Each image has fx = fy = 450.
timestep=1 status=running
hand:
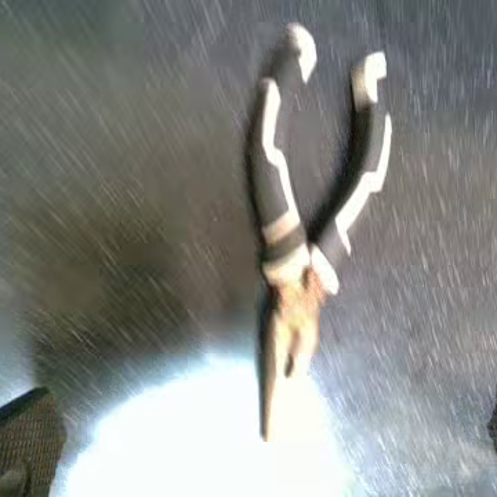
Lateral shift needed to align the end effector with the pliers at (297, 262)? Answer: Right: 6 millimetres.
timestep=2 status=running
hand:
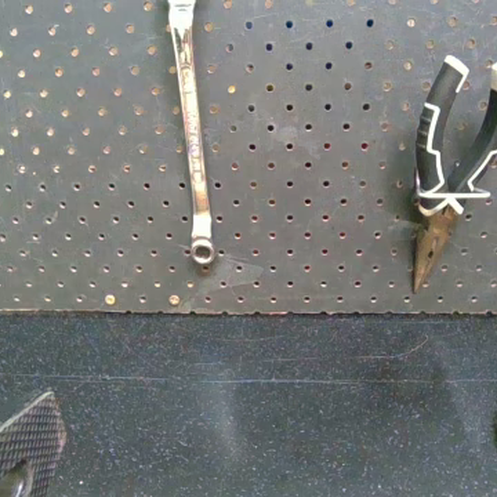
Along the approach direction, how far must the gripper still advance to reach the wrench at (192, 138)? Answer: 236 millimetres.
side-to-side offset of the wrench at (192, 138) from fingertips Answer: Left: 67 millimetres.
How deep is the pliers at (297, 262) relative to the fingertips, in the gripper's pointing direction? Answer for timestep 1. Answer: 84 millimetres.
